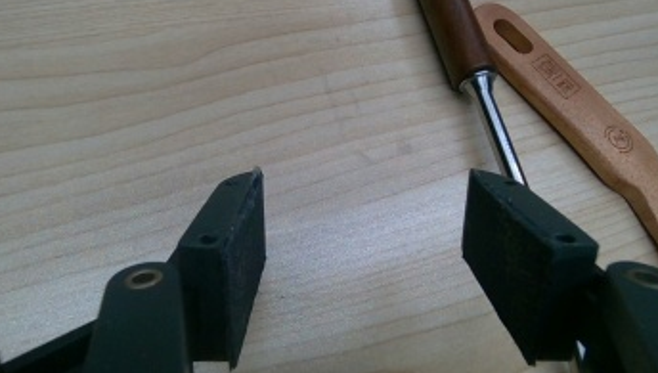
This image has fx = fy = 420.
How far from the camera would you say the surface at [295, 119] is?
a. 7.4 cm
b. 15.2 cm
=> b
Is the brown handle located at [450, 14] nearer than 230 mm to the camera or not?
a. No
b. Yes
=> b
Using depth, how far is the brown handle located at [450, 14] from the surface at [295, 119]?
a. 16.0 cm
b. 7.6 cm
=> b
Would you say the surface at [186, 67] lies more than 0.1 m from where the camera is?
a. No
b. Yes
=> b
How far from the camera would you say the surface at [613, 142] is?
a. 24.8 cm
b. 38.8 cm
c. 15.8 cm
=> c
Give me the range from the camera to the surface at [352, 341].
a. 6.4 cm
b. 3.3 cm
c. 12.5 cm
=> c
